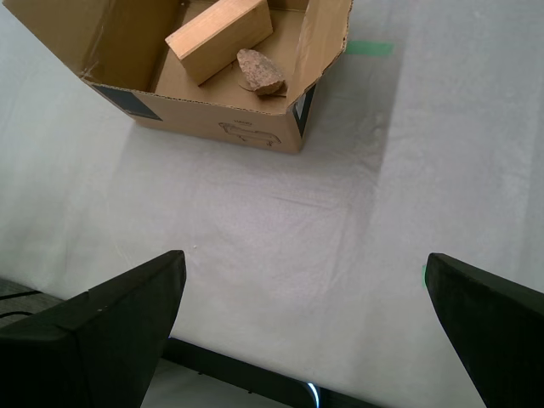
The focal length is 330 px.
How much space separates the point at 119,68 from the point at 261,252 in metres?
0.256

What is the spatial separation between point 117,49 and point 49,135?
0.498 ft

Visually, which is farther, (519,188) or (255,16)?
(255,16)

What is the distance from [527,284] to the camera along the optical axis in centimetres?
29.0

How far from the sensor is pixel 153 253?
1.172 ft

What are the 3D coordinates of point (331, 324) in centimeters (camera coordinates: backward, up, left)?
(-31.4, -11.3, -5.1)

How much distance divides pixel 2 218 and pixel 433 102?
517 millimetres

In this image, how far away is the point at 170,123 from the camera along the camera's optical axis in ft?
1.146

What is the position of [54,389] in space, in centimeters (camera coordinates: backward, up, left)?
(-5.2, -3.0, 3.6)

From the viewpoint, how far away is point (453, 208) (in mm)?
314

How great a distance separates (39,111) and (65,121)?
0.046 m

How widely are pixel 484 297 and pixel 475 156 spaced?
28.7cm

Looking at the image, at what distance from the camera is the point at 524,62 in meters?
0.328

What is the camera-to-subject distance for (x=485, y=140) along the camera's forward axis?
320 mm

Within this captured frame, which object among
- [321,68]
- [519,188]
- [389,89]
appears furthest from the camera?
[389,89]

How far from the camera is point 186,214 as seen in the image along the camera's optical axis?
36.0 centimetres

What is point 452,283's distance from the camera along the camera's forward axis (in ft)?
0.303

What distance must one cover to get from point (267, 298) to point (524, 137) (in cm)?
29.6

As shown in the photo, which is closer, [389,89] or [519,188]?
[519,188]

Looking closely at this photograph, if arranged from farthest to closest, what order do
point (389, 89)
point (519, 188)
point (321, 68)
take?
1. point (389, 89)
2. point (519, 188)
3. point (321, 68)

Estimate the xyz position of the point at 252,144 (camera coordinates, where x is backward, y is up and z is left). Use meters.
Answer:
(-0.352, 0.065, 0.027)

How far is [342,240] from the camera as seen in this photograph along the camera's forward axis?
326 millimetres
